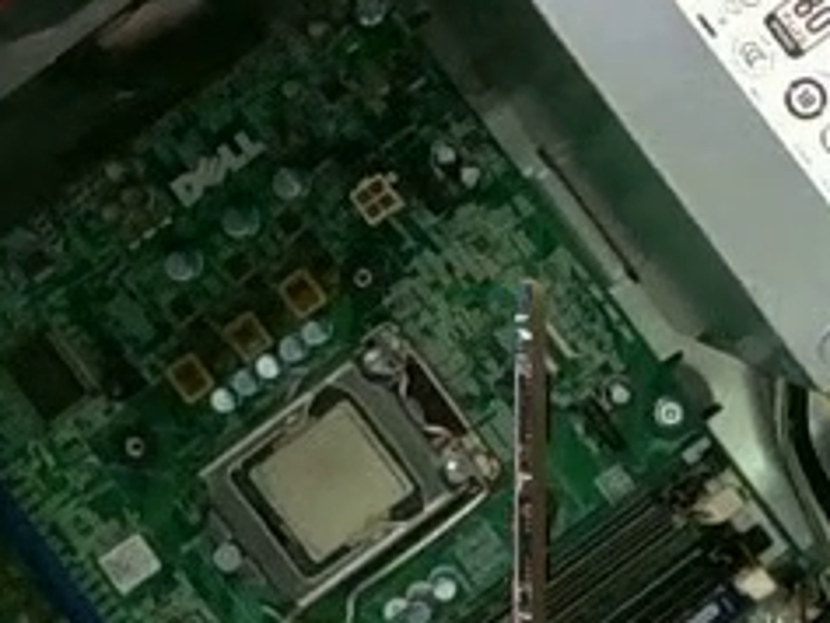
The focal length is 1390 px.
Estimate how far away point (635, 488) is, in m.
0.364
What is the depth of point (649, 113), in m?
0.225
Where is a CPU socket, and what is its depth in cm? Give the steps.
Location: (365, 467)
Endpoints: (250, 556), (450, 397)
Size in the image = √((450 − 250)² + (556 − 397)²) = 256 px
Physical size ≈ 6.6 cm
Distance from the camera = focal length × physical size / size in the image = 1390 × 6.6 / 256 = 35.8 cm
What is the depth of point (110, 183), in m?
0.366
